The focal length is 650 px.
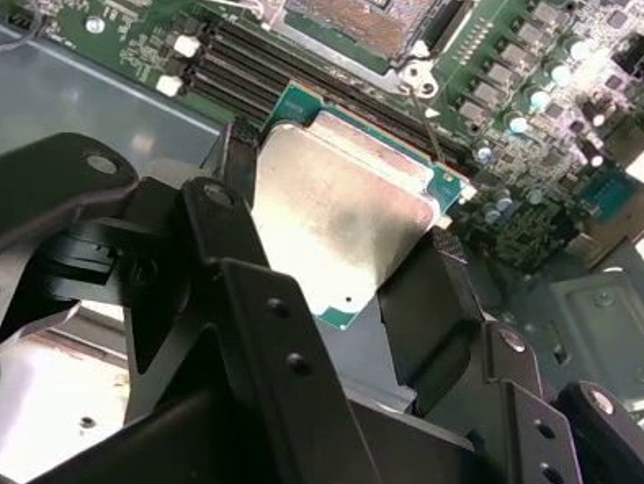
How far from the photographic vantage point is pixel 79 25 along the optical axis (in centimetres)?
28.1

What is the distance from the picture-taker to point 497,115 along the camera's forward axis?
31.1 cm

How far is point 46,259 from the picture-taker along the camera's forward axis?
0.341 ft

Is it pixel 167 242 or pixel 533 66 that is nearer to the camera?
pixel 167 242

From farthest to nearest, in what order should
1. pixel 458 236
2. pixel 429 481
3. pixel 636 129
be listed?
pixel 458 236, pixel 636 129, pixel 429 481

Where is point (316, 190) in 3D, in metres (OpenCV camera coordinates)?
(-0.001, -0.012, 0.149)

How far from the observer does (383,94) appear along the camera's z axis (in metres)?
0.303

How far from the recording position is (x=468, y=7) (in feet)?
0.911

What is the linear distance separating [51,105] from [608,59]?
24.3 cm

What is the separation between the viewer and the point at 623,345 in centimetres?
27.1

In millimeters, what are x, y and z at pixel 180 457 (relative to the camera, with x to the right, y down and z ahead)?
(-16, 24, 71)

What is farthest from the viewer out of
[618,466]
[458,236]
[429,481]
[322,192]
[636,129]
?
[458,236]

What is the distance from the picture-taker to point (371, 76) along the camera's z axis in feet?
0.971

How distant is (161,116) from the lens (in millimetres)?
292

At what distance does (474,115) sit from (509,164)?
3.9cm

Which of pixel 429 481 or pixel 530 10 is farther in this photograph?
pixel 530 10

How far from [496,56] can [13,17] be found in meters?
0.214

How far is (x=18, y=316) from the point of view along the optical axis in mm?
107

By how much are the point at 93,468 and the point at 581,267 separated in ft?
1.004

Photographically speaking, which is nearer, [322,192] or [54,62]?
[322,192]

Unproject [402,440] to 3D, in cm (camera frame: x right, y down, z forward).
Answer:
(1.1, 2.7, 9.0)

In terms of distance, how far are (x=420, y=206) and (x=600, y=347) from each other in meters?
0.160

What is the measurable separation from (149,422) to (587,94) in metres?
0.286
